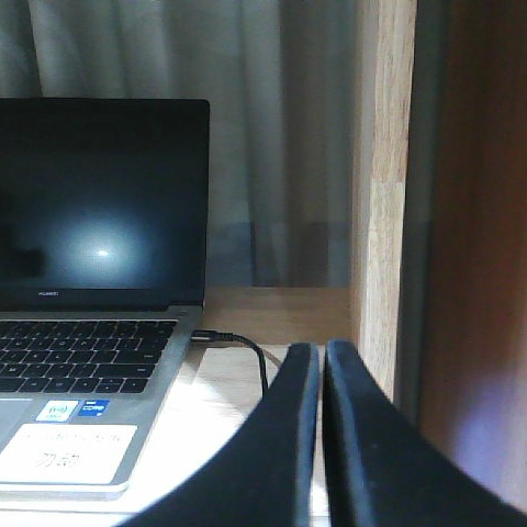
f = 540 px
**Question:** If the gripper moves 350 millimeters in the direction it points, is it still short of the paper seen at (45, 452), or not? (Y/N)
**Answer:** N.

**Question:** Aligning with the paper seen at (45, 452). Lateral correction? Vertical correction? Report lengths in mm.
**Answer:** 176 millimeters left, 180 millimeters down.

